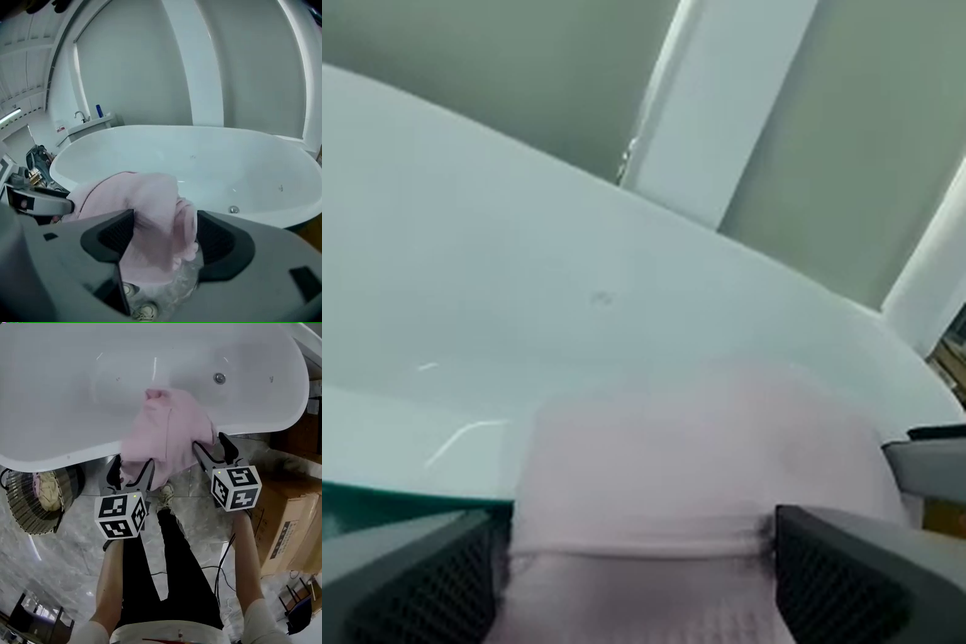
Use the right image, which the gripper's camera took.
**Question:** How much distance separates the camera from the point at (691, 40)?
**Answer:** 23.0 in.

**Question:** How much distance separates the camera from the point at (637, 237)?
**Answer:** 28.6 in.

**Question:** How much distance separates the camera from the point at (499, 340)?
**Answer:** 27.3 in.

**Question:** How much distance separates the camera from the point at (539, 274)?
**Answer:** 27.1 in.

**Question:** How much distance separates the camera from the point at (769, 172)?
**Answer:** 35.6 in.

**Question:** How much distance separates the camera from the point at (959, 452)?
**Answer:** 5.6 in.

